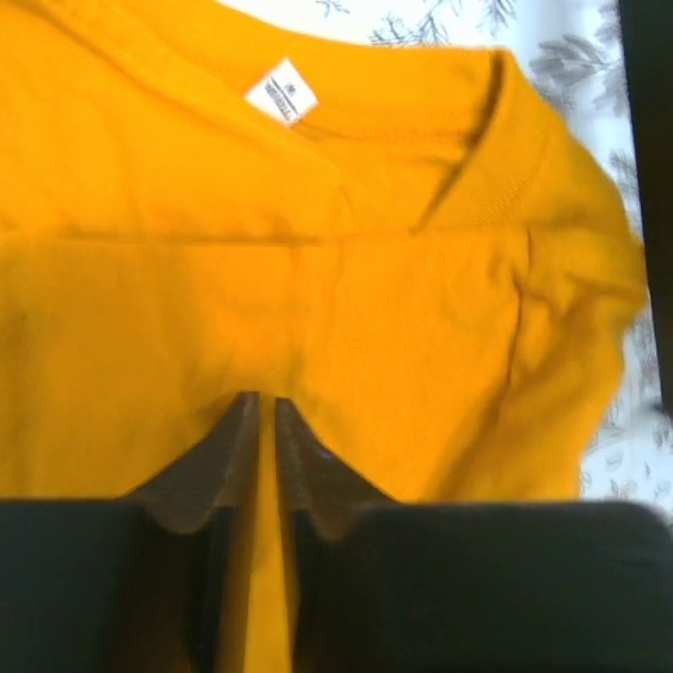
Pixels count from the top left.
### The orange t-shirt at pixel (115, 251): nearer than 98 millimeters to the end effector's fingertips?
yep

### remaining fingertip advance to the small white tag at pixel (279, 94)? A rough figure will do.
Something like 7 centimeters.

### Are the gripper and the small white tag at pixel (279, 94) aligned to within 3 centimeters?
nope

